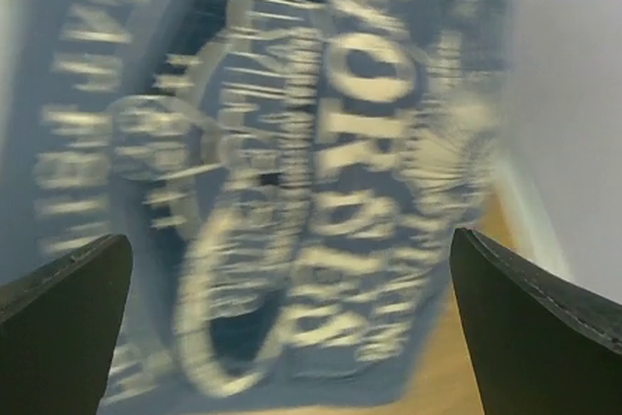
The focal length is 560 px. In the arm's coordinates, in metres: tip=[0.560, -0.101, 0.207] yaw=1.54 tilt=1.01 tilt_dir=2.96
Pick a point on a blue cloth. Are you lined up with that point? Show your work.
Blue cloth: at (257, 91)
Where the gripper would land if lowered vertically: (243, 243)
Offset right in the picture ≈ 0.006 m
Offset up in the picture ≈ 0.071 m
Picture right, in the arm's axes = (cos(yaw), sin(yaw)) = (cos(1.54), sin(1.54)) = (0.031, 1.000)
Picture up, in the arm's axes = (-sin(yaw), cos(yaw)) = (-1.000, 0.031)
Move = offset right × picture right + offset up × picture up = 0.006 × (0.031, 1.000) + 0.071 × (-1.000, 0.031) = (-0.071, 0.008) m
Goal = tip + move = (0.560, -0.101) + (-0.071, 0.008) = (0.489, -0.093) m
Length of the move = √((-0.071)² + 0.008²) = 0.071 m
Lined up (within 0.02 m)? 0.071 ≥ 0.02, so no
